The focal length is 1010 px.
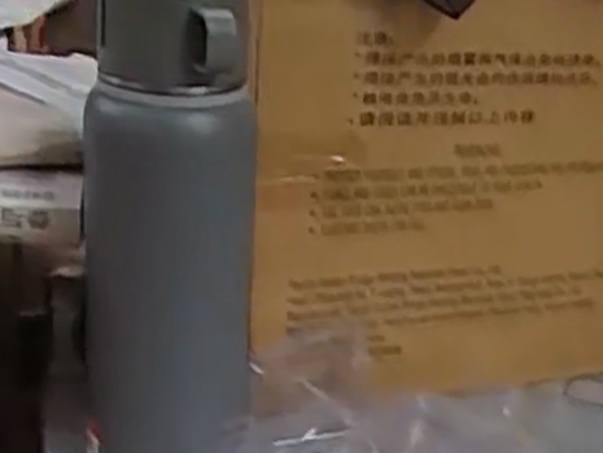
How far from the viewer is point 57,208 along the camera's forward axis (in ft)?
1.808

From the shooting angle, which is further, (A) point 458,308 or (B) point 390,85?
(A) point 458,308

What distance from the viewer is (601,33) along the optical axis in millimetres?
609

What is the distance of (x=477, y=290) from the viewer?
66.4cm

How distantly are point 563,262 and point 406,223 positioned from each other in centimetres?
12.1

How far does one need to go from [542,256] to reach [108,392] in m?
0.292

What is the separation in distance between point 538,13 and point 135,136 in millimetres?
254

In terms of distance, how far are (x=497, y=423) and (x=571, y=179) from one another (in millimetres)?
171

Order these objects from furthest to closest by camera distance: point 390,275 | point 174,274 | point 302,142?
point 390,275 → point 302,142 → point 174,274

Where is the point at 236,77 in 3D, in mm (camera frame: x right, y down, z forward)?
(-31, -72, 496)

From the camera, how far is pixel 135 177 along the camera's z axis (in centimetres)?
50.1

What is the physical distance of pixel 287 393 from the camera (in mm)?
591

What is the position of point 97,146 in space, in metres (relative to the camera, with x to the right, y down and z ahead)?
(-0.099, -0.040, 0.510)

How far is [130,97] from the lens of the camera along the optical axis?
486mm

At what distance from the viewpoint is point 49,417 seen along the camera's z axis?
66.0cm

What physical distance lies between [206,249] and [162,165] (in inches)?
1.89

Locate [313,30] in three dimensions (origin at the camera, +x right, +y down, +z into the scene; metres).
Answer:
(0.007, -0.109, 0.568)

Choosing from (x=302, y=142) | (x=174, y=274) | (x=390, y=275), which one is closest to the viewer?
(x=174, y=274)

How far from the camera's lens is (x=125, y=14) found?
0.489 m

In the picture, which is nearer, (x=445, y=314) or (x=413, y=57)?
(x=413, y=57)

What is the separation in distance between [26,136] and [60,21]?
2.050 ft

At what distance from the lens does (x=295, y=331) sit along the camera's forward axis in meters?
0.625

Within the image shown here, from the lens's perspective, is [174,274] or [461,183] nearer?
[174,274]
